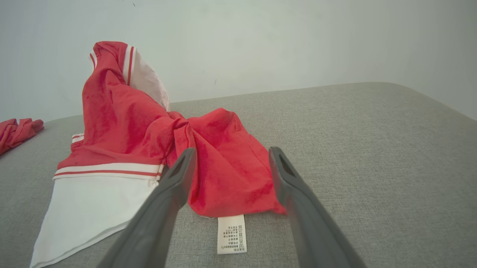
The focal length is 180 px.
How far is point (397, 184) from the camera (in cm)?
18.5
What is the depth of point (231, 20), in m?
0.519
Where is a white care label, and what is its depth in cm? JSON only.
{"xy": [231, 233], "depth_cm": 16.9}
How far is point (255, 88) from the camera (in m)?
0.623
